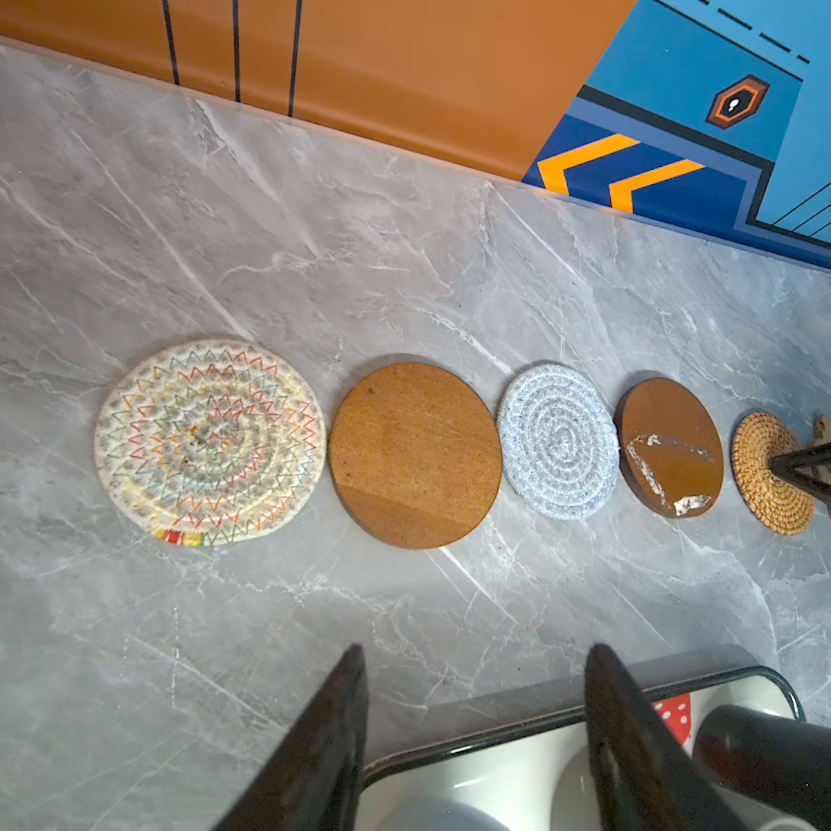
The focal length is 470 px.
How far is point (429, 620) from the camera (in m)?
0.270
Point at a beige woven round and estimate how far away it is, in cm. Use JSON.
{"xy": [784, 506], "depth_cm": 42.3}
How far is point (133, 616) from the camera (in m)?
0.216
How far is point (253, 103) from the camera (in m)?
0.342
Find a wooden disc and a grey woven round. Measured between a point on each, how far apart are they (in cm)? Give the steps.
Wooden disc: at (415, 442), depth ≈ 28.6 cm
Grey woven round: at (553, 420), depth ≈ 34.1 cm
Gap across the image ≈ 9.4 cm
Depth gap = 34.1 - 28.6 = 5.5 cm
Straight-line distance = √(gap across the image² + depth gap²) = √(9.4² + 5.5²) = 10.9 cm
